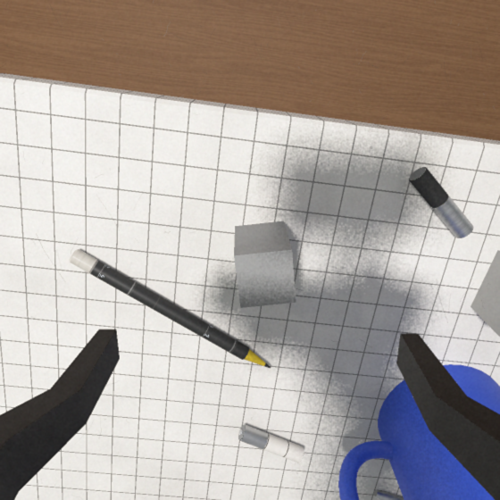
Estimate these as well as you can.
(1) Please state the horizontal and vertical adjustment that aligns the gripper's axis with the battery at (441, 203).
(a) right: 94 millimeters, up: 7 millimeters
(b) left: 94 millimeters, up: 7 millimeters
Solution: a
(2) How far are you from the mug at (419, 447)? Measure from the fingertips.
(a) 108 millimeters
(b) 177 millimeters
Solution: b
(3) Find: distance between gripper tips and the point at (168, 450).
(a) 225 millimeters
(b) 422 millimeters
(c) 793 millimeters
(d) 120 millimeters
Solution: a
